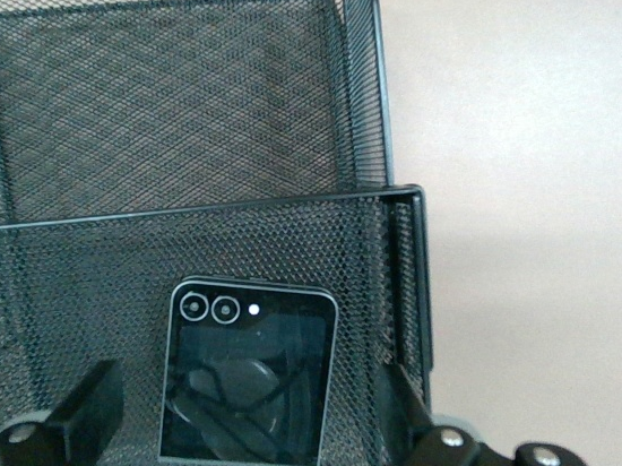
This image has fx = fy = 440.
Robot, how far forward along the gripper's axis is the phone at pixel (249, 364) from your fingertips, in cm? about 2.1 cm
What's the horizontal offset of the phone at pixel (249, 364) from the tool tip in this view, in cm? left 0.3 cm
